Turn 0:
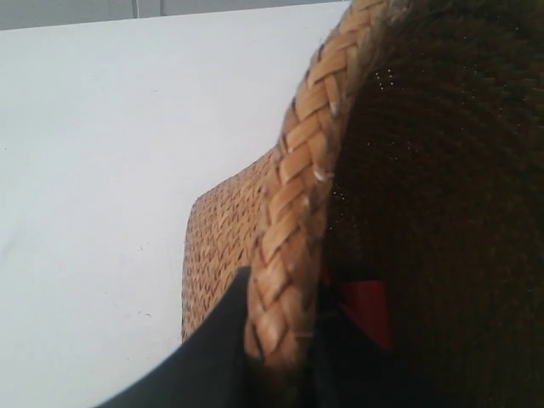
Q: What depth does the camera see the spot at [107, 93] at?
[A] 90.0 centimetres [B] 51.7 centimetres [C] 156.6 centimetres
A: [B] 51.7 centimetres
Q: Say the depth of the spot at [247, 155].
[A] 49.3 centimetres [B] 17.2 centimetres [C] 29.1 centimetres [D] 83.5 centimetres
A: [A] 49.3 centimetres
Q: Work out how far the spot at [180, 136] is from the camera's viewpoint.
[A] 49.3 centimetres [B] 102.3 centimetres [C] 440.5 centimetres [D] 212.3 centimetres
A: [A] 49.3 centimetres
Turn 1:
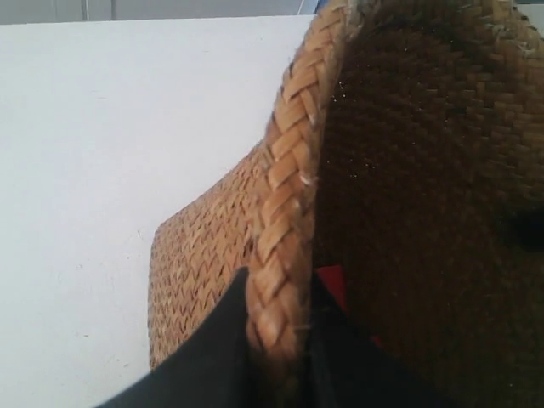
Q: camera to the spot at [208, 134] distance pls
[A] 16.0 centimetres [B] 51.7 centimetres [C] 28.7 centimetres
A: [B] 51.7 centimetres
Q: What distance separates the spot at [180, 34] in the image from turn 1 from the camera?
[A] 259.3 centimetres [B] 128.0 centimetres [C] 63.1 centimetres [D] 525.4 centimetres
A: [C] 63.1 centimetres
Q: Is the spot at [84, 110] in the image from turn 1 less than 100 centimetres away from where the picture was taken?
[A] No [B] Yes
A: [B] Yes
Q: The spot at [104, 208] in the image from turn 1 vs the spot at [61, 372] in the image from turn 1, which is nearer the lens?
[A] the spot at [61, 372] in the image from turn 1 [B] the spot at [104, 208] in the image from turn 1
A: [A] the spot at [61, 372] in the image from turn 1
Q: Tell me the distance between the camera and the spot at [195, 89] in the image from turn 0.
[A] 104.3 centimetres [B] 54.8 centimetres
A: [B] 54.8 centimetres
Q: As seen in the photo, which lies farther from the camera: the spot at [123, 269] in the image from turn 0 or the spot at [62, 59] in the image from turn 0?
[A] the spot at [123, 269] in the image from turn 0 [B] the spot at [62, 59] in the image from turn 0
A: [B] the spot at [62, 59] in the image from turn 0
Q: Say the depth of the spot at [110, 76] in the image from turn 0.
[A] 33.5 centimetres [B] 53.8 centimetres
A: [B] 53.8 centimetres
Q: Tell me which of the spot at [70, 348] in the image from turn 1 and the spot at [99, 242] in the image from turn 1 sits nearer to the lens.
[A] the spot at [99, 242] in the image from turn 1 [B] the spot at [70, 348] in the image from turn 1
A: [B] the spot at [70, 348] in the image from turn 1
